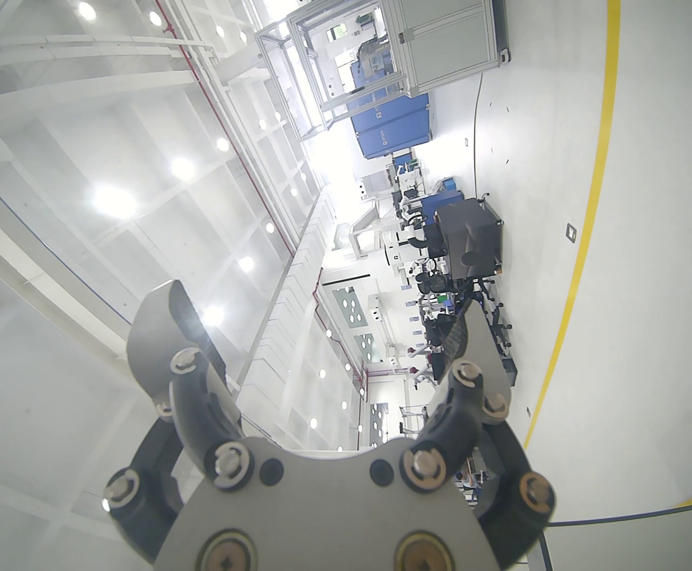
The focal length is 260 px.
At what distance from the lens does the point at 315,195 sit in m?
7.623

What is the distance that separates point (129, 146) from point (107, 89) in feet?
2.625

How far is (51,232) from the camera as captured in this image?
233.0 centimetres

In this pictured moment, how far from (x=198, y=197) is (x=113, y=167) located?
1.334 meters

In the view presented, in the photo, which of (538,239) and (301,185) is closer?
(538,239)

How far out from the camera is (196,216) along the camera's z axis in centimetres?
438.4

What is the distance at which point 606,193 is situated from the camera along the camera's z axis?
1.124 meters

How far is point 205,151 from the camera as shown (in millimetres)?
4801

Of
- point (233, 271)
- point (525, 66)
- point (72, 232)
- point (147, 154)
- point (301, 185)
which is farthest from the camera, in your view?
point (301, 185)

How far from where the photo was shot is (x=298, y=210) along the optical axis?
272.88 inches

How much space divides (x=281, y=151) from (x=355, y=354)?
6.064 m

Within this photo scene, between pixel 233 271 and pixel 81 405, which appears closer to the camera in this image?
pixel 81 405

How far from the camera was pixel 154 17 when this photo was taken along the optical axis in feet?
13.056

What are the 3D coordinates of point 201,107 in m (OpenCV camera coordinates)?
(-2.590, -3.559, 4.898)

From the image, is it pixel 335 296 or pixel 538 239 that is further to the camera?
pixel 335 296

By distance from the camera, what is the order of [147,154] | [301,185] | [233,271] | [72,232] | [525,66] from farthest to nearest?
1. [301,185]
2. [233,271]
3. [147,154]
4. [72,232]
5. [525,66]

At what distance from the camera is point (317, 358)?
6449 mm

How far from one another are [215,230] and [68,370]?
2.998 m

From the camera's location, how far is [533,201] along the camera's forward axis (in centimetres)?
191.4

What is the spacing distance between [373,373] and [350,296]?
2.610 m

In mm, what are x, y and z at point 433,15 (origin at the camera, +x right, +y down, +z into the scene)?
(672, -1828, 1588)

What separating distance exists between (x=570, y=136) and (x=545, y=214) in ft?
2.000

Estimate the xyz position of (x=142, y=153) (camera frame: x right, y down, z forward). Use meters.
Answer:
(-2.817, -2.000, 3.673)
